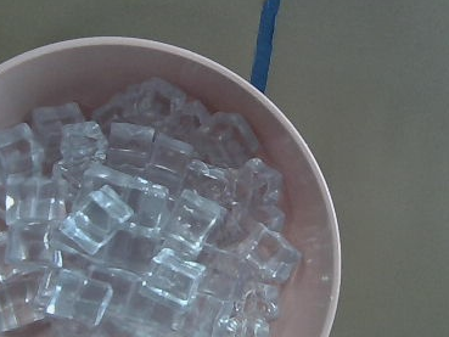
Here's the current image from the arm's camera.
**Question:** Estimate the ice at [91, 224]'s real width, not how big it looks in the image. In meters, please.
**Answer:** Maybe 0.021 m.

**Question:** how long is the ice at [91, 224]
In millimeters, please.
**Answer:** That's around 32 mm.

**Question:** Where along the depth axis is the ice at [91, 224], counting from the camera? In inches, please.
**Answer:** Roughly 11.2 in from the viewpoint.

